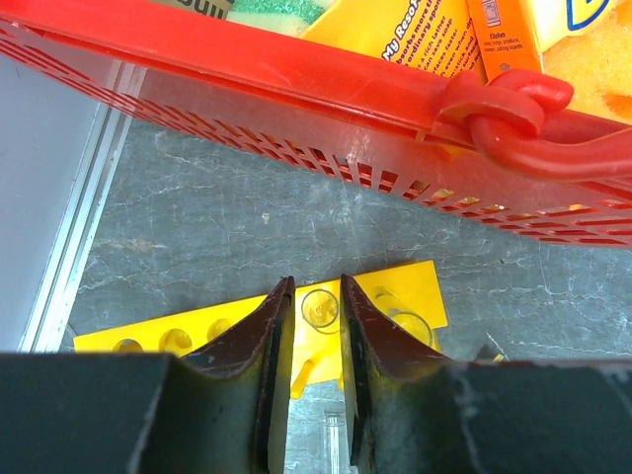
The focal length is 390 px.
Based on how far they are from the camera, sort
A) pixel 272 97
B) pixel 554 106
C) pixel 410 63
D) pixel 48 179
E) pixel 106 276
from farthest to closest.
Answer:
pixel 48 179 → pixel 106 276 → pixel 410 63 → pixel 272 97 → pixel 554 106

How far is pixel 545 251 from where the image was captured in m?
0.304

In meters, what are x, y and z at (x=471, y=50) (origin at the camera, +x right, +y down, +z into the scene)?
(0.068, -0.085, 0.175)

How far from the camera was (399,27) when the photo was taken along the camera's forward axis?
15.2cm

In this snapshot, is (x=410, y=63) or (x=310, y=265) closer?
(x=410, y=63)

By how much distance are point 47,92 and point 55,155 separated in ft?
0.194

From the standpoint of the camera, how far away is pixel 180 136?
1.144 ft

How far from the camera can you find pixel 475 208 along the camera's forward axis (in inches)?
9.49

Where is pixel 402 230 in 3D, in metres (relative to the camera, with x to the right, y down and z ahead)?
(0.066, -0.006, 0.317)

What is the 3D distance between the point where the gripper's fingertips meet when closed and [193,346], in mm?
124

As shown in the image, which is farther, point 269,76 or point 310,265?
point 310,265

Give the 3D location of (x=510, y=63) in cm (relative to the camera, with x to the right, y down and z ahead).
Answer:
(7.5, -7.0, 15.4)

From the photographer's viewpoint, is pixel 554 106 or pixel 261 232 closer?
pixel 554 106

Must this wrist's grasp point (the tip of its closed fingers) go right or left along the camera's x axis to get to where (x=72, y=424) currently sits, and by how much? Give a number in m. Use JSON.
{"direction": "left", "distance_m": 0.018}

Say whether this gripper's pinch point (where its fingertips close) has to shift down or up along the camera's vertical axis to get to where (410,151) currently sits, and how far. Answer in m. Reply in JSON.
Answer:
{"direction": "up", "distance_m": 0.055}

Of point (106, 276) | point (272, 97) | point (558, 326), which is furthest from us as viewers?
point (106, 276)

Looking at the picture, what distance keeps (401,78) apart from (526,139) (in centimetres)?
3.0

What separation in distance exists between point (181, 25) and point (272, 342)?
81 mm

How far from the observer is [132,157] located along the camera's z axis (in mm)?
352

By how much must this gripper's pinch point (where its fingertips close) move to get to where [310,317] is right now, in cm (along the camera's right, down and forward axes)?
(-0.5, 2.8, 8.2)

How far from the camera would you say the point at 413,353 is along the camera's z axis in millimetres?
79

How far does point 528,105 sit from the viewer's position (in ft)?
0.238

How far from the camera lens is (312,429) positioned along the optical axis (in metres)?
0.309

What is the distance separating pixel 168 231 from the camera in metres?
0.340

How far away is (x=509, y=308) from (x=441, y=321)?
0.114 meters

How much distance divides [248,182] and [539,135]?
279mm

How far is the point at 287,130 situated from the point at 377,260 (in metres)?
0.157
